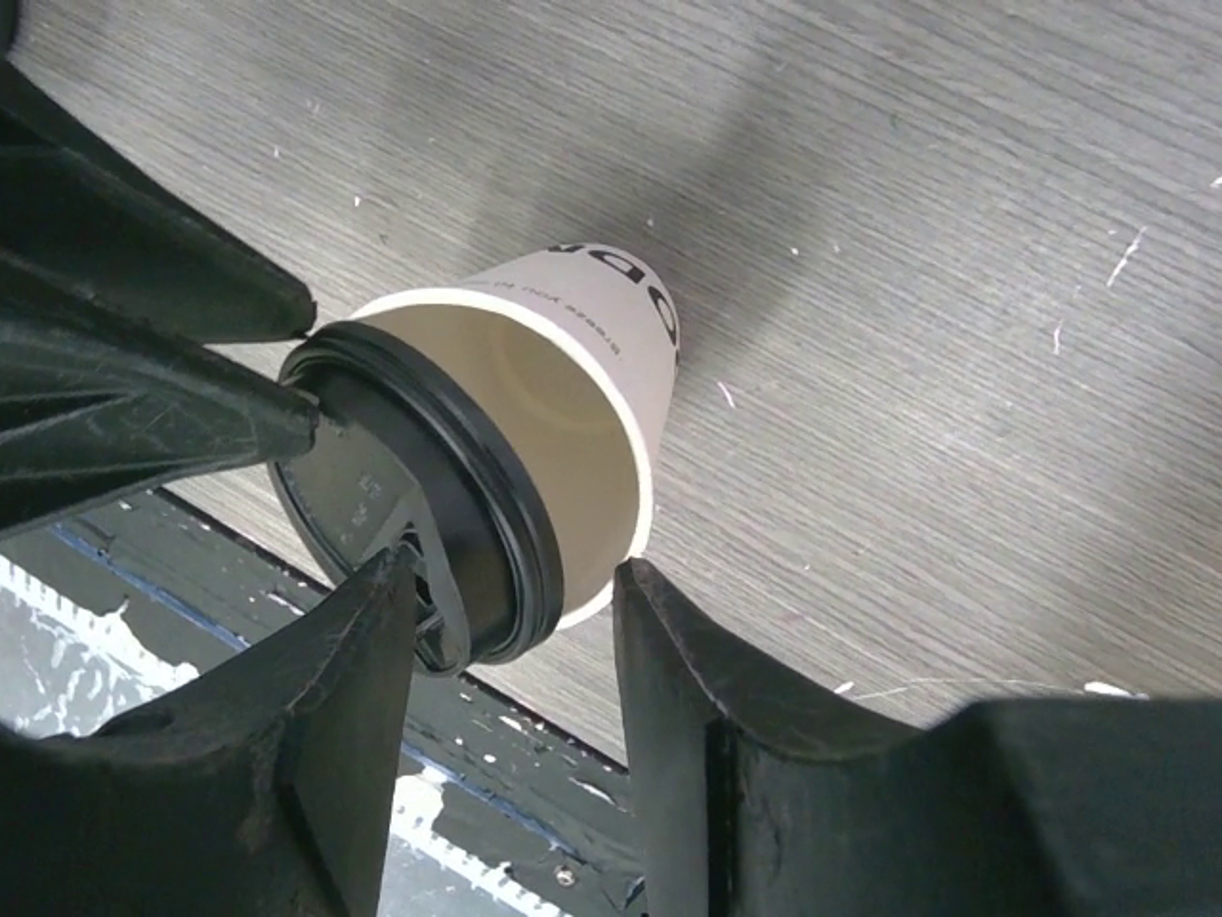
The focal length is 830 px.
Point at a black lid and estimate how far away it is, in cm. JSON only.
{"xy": [411, 476], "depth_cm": 16.0}
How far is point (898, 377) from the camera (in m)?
0.25
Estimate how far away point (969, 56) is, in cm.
21.2
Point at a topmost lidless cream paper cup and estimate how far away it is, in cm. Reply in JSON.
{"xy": [552, 333], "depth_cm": 17.1}
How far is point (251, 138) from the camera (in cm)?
29.3
